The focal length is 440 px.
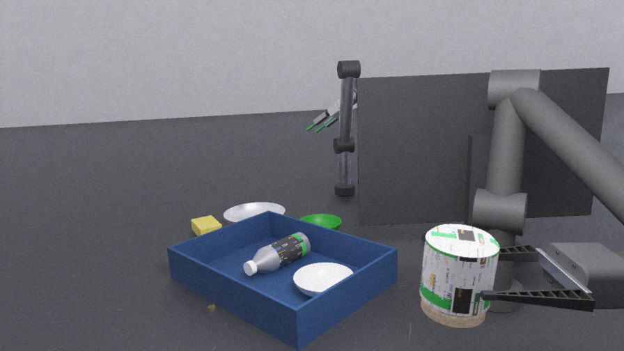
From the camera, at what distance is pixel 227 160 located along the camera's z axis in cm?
214.6

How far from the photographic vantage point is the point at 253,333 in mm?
785

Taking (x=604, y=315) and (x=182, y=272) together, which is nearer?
(x=604, y=315)

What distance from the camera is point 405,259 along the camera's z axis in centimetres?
104.1

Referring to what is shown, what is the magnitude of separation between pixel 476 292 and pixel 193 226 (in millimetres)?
897

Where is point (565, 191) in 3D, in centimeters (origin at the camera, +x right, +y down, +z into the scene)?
(60.1, 3.7, 105.3)

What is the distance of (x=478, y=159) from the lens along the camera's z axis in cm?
100.1

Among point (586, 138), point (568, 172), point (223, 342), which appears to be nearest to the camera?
point (586, 138)

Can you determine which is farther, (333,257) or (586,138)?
(333,257)

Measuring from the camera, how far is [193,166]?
2061mm

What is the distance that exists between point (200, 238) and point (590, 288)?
78.2cm

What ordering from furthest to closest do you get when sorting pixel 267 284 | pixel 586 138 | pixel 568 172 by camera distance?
pixel 568 172
pixel 267 284
pixel 586 138

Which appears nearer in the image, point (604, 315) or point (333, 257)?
point (604, 315)

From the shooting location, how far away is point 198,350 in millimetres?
744

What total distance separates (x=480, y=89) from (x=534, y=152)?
0.20m

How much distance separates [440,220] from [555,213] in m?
0.28

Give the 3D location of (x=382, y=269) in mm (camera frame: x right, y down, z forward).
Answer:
(142, 189, 892)

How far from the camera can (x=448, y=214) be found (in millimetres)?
1062

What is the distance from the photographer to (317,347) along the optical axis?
73.8cm

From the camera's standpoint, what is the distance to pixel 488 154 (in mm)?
999

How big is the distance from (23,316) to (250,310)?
458 millimetres

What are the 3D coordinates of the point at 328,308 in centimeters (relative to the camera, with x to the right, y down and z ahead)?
(2.9, 23.3, 77.6)

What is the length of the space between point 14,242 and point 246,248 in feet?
2.22
